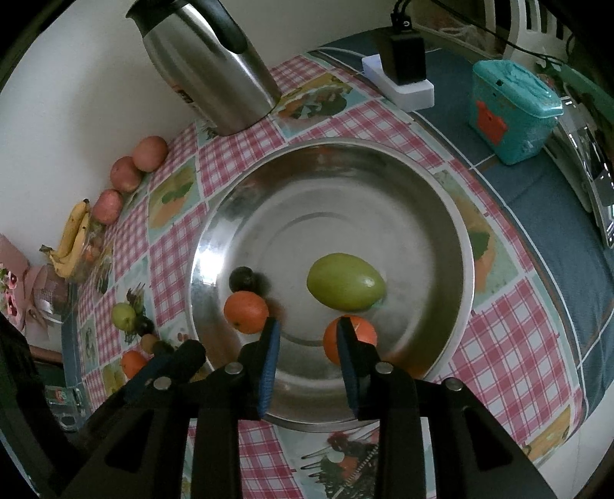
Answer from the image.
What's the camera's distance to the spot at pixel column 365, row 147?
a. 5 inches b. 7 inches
b. 7 inches

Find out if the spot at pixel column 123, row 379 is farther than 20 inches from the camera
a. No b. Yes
a. No

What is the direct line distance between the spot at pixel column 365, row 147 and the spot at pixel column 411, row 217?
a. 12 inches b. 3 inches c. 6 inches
b. 3 inches

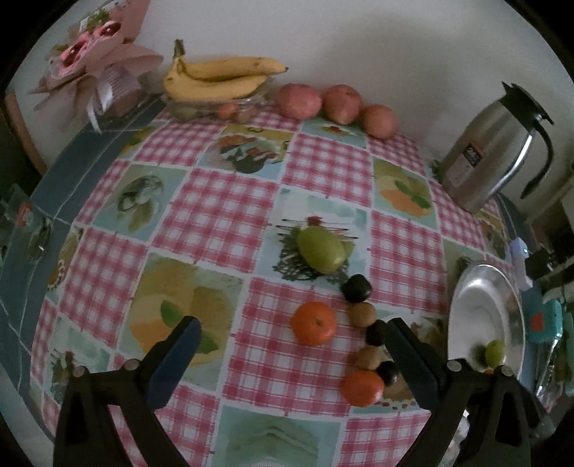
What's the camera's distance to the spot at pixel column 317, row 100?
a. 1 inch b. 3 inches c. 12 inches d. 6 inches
c. 12 inches

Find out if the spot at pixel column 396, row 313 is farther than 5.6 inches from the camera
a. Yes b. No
a. Yes

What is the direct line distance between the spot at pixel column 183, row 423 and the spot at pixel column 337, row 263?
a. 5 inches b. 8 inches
b. 8 inches

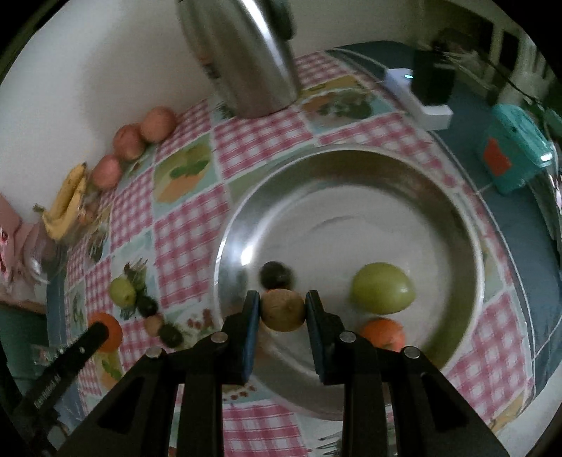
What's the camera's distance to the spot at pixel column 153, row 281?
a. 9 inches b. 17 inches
a. 9 inches

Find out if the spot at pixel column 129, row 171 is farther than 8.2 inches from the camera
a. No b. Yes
b. Yes

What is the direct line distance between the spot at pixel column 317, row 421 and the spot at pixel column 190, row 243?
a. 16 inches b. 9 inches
b. 9 inches

